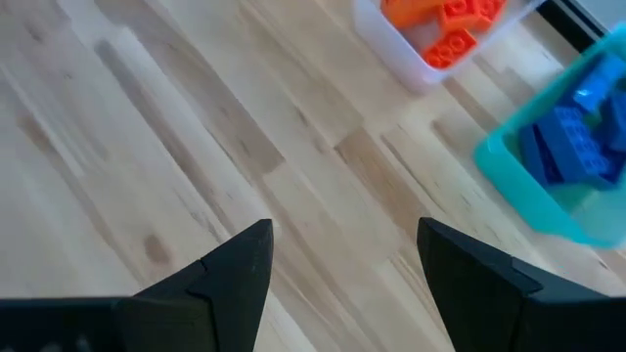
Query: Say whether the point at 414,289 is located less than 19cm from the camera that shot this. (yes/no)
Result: No
